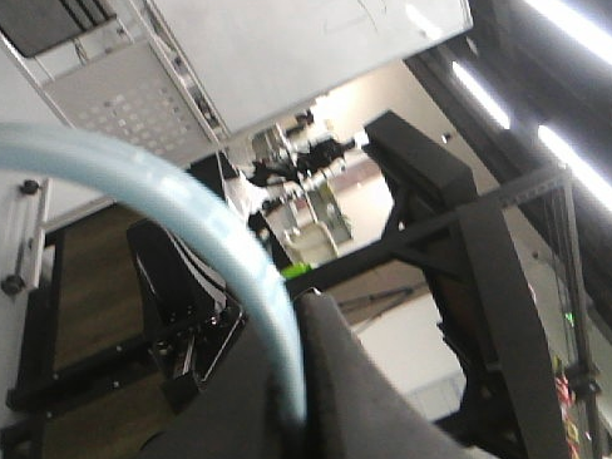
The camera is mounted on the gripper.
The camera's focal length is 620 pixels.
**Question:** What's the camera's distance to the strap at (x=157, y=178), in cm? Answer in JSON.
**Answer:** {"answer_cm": 7.9}

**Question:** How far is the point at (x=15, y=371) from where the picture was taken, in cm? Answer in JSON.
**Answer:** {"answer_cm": 177.4}

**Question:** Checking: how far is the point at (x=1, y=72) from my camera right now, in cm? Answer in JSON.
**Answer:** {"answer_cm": 237.1}

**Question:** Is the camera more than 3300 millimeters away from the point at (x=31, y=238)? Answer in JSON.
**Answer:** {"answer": false}

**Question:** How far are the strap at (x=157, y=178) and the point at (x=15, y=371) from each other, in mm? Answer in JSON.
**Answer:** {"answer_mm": 1918}

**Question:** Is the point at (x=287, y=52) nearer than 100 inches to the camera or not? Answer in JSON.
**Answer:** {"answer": true}

